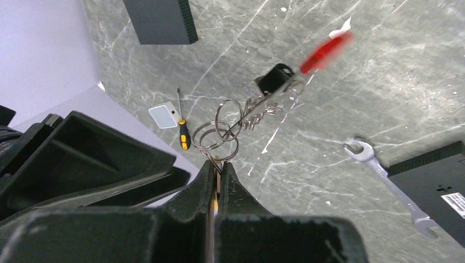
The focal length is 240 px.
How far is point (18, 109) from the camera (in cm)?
69.6
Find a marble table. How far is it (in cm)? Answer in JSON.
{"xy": [340, 120], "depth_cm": 38.2}
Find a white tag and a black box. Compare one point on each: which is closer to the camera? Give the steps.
White tag: pixel (164, 116), depth ≈ 67.0 cm
Black box: pixel (433, 176), depth ≈ 32.1 cm
Depths: 32.1 < 67.0
Closer to the camera: black box
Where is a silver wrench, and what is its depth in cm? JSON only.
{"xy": [389, 183], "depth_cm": 39.1}
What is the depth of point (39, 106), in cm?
74.6
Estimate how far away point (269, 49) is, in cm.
38.0
